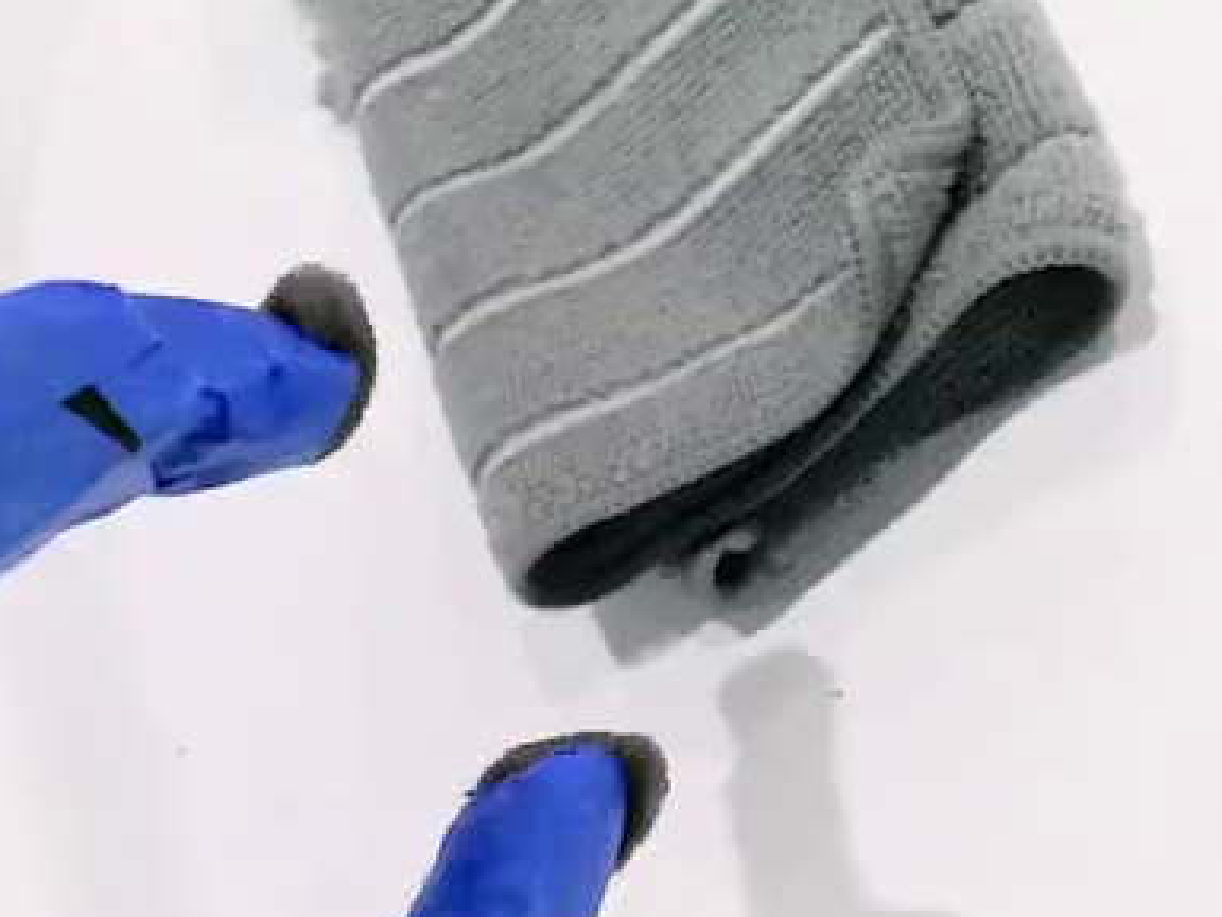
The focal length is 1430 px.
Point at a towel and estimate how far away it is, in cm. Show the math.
Location: (673, 160)
Opposite edges: (401, 266), (1044, 16)
Size in the image = sqrt((1044 - 401)^2 + (266 - 16)^2) = 690 px
Real size ≈ 9.4 cm
Distance from the camera = focal length * real size / size in the image = 1430 * 9.4 / 690 = 19.5 cm
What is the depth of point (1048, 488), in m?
0.189
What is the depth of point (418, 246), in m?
0.207
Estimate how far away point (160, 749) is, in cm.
26.3
